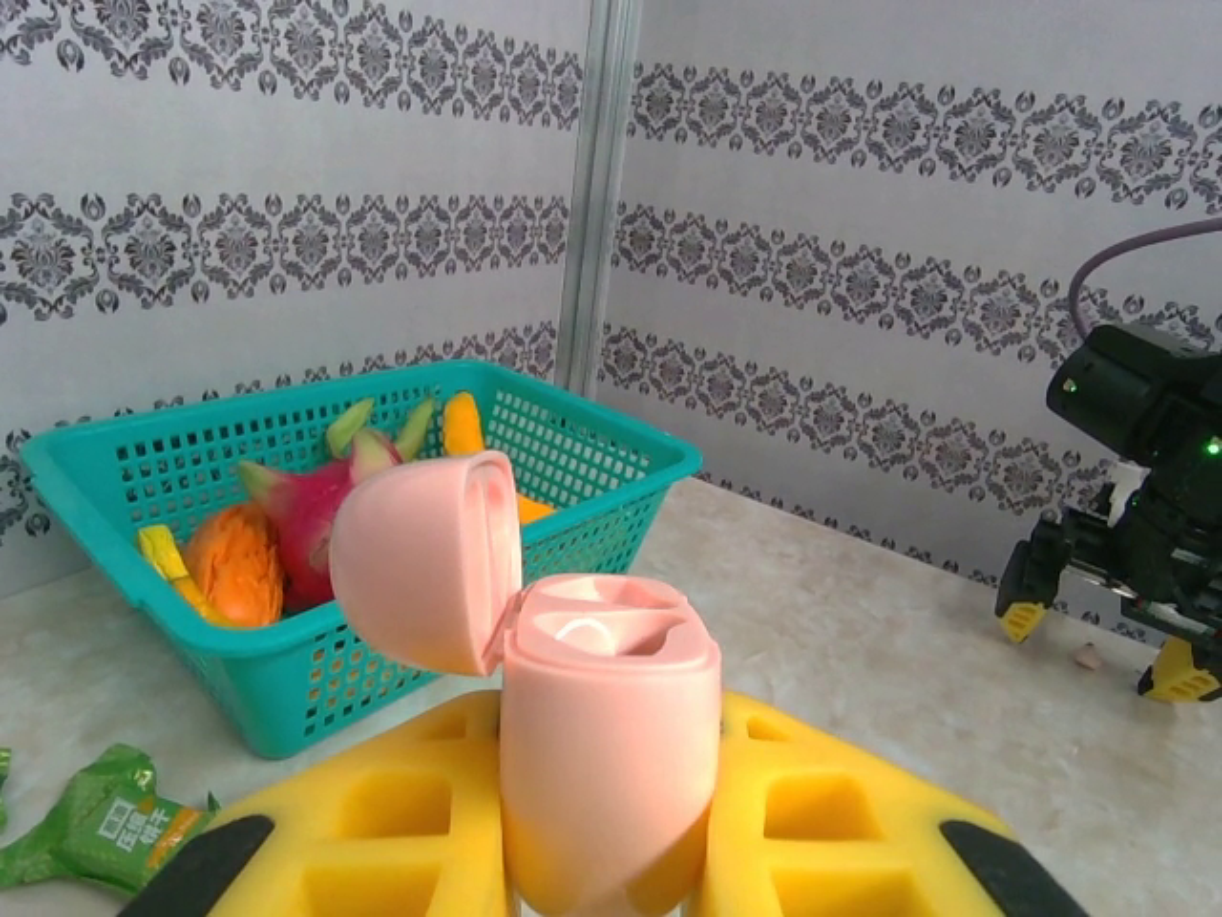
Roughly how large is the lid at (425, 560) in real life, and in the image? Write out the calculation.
True size: about 2.1 cm
Edge pixels: (425, 461), (425, 667)
Size in the image = 667 - 461 = 206 px
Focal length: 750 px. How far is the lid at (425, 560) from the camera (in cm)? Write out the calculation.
Distance from the camera = focal length * true size / size in the image = 750 * 2.1 / 206 = 7.6 cm
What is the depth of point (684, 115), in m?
0.737
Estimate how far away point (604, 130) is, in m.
0.770
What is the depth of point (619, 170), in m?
0.792
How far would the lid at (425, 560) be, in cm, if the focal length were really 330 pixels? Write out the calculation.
Distance from the camera = focal length * true size / size in the image = 330 * 2.1 / 206 = 3.4 cm
